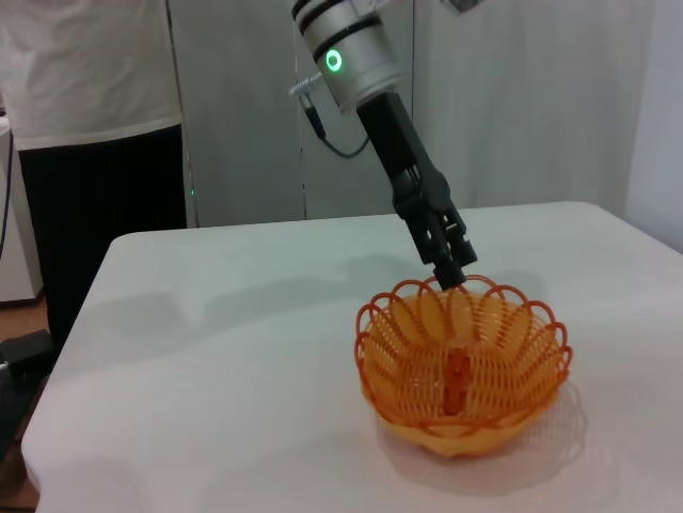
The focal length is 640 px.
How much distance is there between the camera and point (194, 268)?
65.5 cm

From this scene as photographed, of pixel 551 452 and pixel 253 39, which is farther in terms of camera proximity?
pixel 253 39

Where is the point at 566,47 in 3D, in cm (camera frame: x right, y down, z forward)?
(34.6, -33.6, 103.9)

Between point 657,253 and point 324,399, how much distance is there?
43.4cm

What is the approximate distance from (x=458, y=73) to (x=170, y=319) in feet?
3.576

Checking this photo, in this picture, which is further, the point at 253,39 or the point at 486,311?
the point at 253,39

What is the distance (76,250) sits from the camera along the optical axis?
1.027 m

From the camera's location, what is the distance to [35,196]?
98.5cm

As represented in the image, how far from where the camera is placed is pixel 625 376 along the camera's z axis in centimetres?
48.1

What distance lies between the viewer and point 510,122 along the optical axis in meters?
1.254

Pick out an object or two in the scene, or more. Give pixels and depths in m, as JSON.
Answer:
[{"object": "white shirt", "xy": [91, 117], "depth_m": 0.952}]

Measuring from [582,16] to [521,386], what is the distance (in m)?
0.753

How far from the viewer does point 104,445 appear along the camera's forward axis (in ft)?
1.339

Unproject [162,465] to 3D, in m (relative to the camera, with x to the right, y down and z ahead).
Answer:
(-0.112, 0.125, 0.392)

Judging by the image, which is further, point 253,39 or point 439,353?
point 253,39

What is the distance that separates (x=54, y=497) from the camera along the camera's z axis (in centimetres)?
36.7

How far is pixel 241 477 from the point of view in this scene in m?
0.383

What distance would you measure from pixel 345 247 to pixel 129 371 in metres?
0.291
